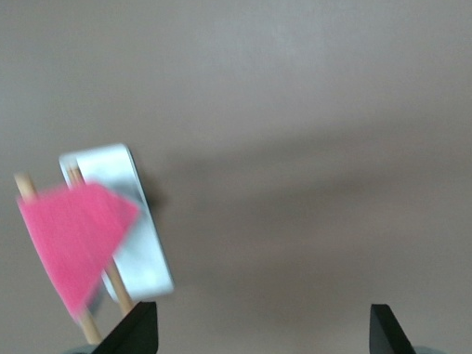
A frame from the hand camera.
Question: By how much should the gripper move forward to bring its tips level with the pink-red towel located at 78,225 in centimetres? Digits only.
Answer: 26.3

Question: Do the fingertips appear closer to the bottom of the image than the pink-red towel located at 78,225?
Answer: yes

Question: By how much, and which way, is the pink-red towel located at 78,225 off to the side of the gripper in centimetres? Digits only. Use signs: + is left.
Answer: 24.3

